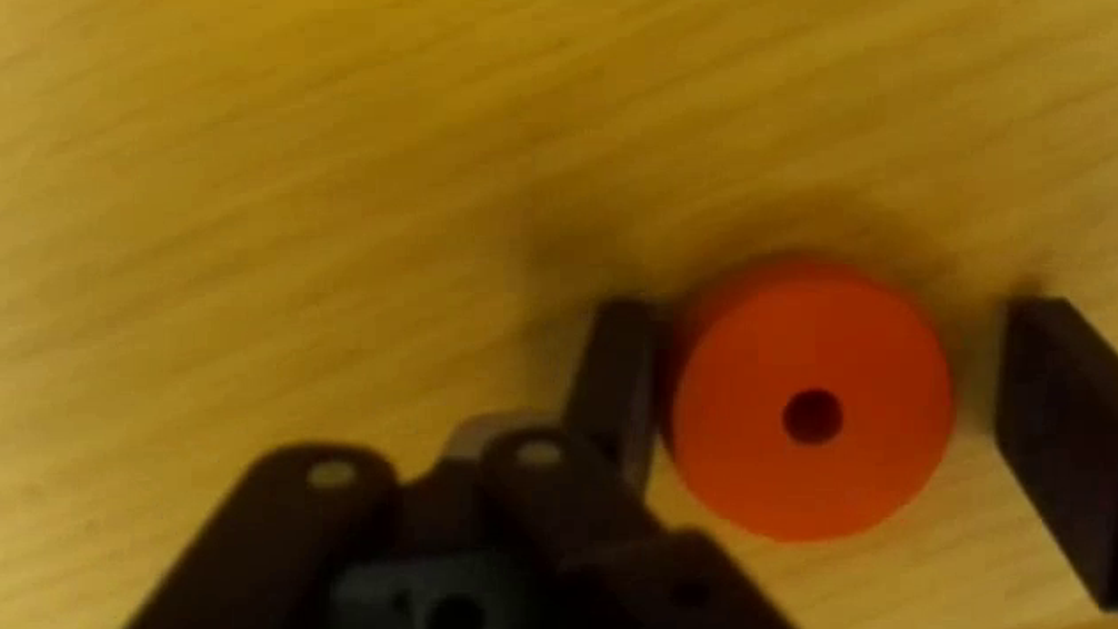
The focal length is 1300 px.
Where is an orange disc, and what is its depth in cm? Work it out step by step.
Pixel: (812, 408)
Edge pixels: (796, 540), (829, 263)
Size in the image = √((829 − 796)² + (540 − 263)²) = 279 px
Physical size ≈ 3.6 cm
Distance = focal length × physical size ÷ size in the image = 1300 × 3.6 ÷ 279 = 16.8 cm
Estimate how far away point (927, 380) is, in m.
0.16
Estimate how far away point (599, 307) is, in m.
0.16
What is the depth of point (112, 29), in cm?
15.2
